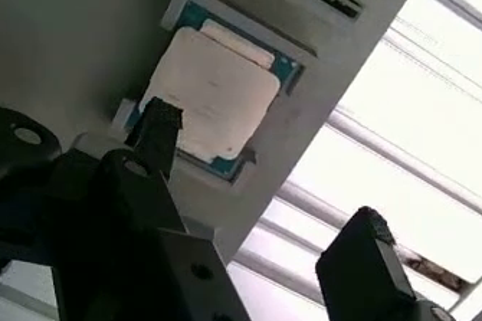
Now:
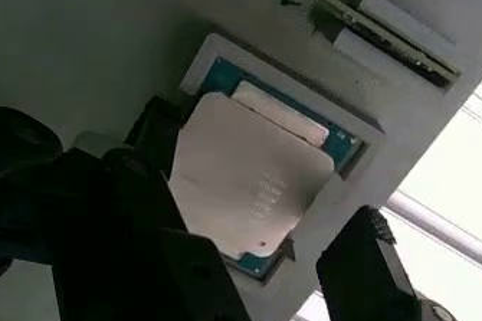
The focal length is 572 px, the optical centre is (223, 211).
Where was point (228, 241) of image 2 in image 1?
[202, 147]
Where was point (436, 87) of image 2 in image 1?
[349, 17]
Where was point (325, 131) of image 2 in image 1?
[272, 57]
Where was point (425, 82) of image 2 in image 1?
[340, 14]
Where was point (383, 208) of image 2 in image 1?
[328, 126]
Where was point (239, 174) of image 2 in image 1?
[207, 93]
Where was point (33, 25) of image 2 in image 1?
out of view
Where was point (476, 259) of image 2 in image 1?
[408, 170]
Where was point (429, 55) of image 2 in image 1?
out of view
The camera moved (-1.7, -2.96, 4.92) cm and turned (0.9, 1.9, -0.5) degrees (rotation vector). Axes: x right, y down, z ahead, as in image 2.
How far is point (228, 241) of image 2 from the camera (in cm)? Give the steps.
Match in image 1: (202, 147)
Lens distortion: small
Without the rotation = (202, 147) rotated by (-0.9, -1.9, 0.5) degrees = (184, 156)
Shift in y = 156 - 241 = -85 px
Pixels from centre = 156 - 211 = -55 px
Depth = (focal length × move down - pixels from centre × move ahead) / shift = (572 × (-2.96) - (-55) × 4.92) / (-85) = (-1693.12 - (-270.6)) / (-85) = -1422.52 / (-85) = 16.7 cm
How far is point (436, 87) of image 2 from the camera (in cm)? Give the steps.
Match in image 1: (349, 17)
Lens distortion: small
Without the rotation = (349, 17) rotated by (-0.9, -1.9, 0.5) degrees = (330, 29)
Shift in x = 330 - 436 = -106 px
Pixels from centre = 330 - 223 = 107 px
Depth = (focal length × move right - pixels from centre × move ahead) / shift = (572 × (-1.7) - 107 × 4.92) / (-106) = (-972.4 - 526.44) / (-106) = -1498.84 / (-106) = 14.1 cm
